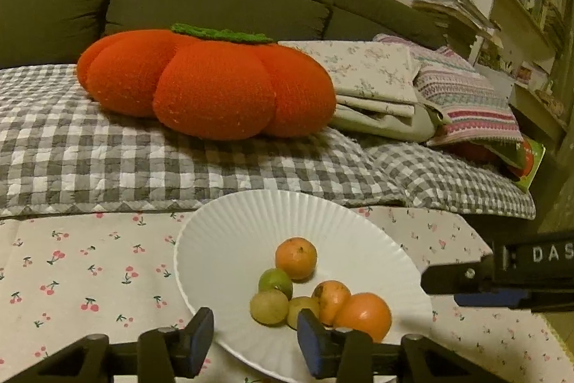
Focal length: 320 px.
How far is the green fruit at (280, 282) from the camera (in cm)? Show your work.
Actual size ≈ 2.5 cm
Endpoints: (260, 277), (292, 286)
Size in pixels = sqrt((292 - 260)^2 + (286 - 277)^2) = 33 px
Depth = focal length * actual size / size in pixels = 320 * 2.5 / 33 = 24.2 cm
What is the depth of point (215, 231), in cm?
26.8
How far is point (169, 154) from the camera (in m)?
0.323
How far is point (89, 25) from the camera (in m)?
0.575
